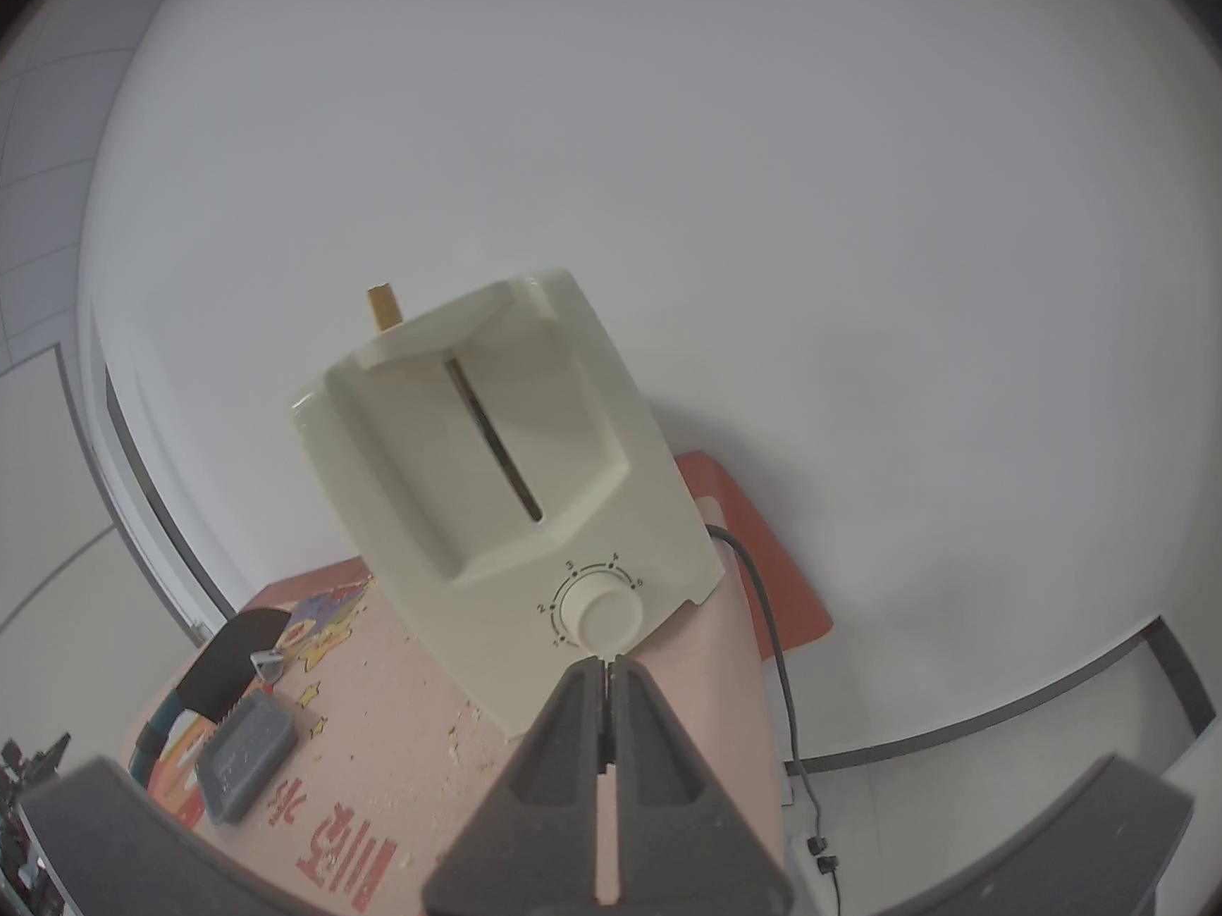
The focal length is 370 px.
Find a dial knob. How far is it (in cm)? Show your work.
Location: (598, 608)
Opposite edges: (576, 640), (630, 585)
Size in pixels = √((630 - 576)² + (640 - 585)²) = 77 px
True size ≈ 2.9 cm
Depth = focal length × true size / size in pixels = 370 × 2.9 / 77 = 13.9 cm
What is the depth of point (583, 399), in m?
0.14
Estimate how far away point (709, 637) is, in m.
0.15
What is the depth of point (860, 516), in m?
0.31
